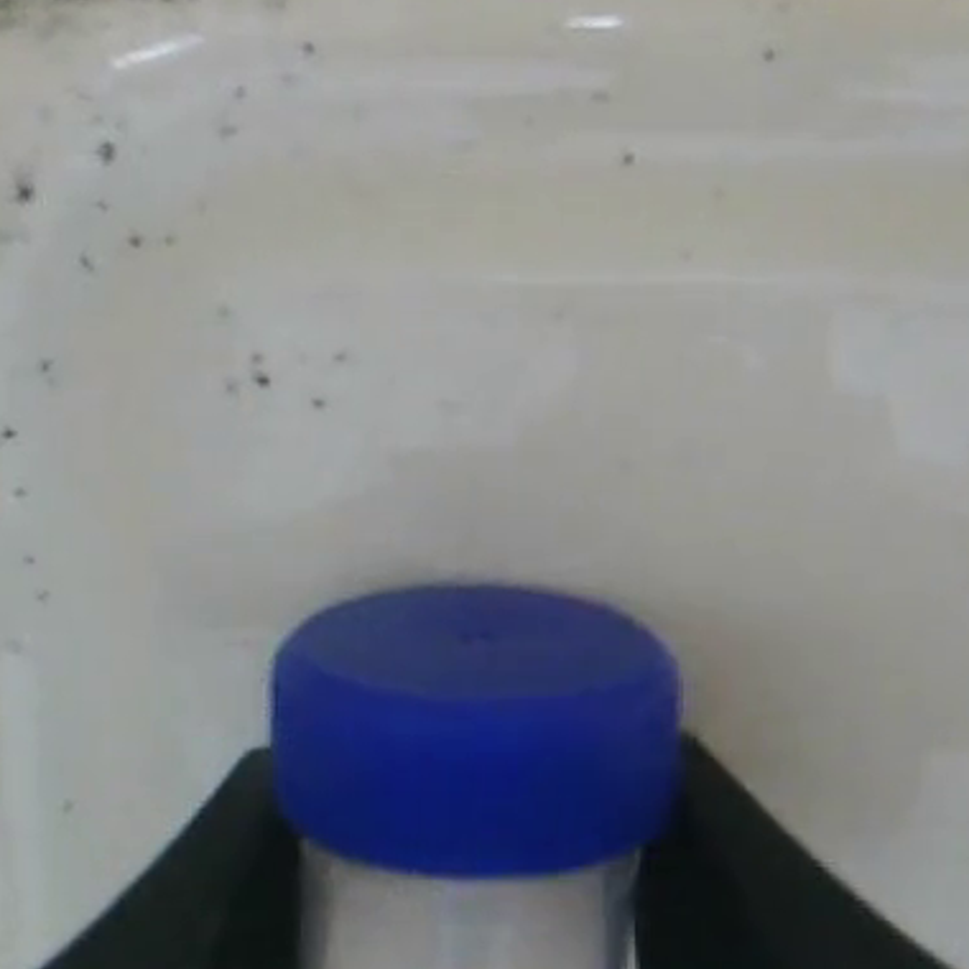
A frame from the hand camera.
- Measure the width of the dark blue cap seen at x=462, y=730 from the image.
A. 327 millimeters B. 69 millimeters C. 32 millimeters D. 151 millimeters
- C.
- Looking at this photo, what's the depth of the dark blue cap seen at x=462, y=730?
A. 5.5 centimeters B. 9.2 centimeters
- B.
